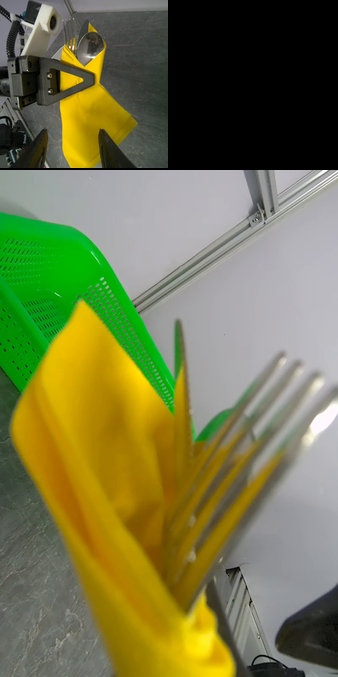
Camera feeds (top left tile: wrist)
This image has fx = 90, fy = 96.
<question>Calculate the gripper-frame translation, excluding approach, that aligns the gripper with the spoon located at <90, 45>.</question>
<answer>0.026 m right and 0.070 m up, roughly.</answer>
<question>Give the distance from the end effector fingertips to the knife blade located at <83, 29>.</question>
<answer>I'd put it at 0.125 m.</answer>
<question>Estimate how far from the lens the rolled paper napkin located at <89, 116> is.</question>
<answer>Estimated at 0.128 m.</answer>
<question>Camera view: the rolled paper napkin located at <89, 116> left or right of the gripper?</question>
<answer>Right, judging by the image.</answer>
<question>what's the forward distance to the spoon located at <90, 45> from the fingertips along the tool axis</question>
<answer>Around 0.072 m to go.</answer>
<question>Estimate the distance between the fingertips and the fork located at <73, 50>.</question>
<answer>0.102 m away.</answer>
